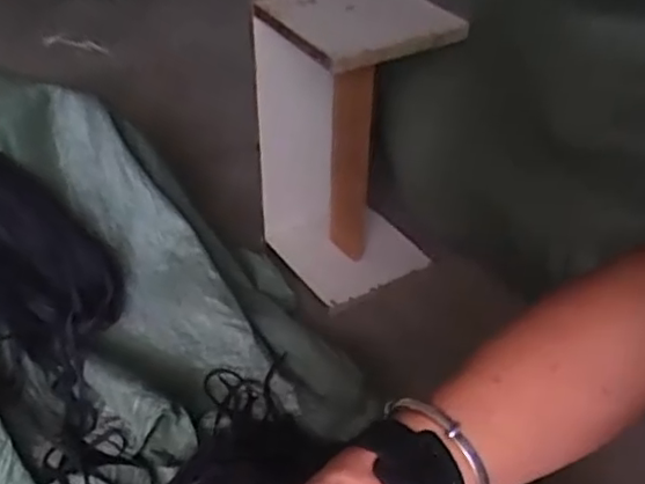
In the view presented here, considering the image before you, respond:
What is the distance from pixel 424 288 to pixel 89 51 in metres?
1.27

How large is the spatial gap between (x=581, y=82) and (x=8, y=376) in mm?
753

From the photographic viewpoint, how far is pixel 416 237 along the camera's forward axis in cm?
133.2

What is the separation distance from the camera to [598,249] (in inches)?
39.01

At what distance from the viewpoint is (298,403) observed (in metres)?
0.93

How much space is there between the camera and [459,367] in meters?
1.22

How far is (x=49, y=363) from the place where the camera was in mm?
897

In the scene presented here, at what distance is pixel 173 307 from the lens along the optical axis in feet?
3.21

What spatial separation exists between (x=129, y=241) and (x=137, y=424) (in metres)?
0.28

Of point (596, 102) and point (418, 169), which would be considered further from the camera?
point (418, 169)

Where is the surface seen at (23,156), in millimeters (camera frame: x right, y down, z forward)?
(-372, -103, 904)

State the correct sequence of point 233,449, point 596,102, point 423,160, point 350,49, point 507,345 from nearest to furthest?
point 507,345, point 233,449, point 596,102, point 350,49, point 423,160

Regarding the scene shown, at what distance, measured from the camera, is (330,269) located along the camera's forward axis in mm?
1300

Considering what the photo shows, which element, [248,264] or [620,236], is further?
[248,264]

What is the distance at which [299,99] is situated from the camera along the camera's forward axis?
111.3 centimetres

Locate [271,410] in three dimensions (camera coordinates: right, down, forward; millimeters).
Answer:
(-68, 227, 934)

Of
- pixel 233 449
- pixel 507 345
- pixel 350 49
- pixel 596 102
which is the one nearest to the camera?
pixel 507 345

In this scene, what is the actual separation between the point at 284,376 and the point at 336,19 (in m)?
0.51

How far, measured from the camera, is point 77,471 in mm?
815

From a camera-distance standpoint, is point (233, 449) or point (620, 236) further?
point (620, 236)

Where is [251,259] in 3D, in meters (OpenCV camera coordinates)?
(-0.116, 0.032, 1.176)

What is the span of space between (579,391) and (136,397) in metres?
0.63

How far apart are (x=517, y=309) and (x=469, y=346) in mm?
103
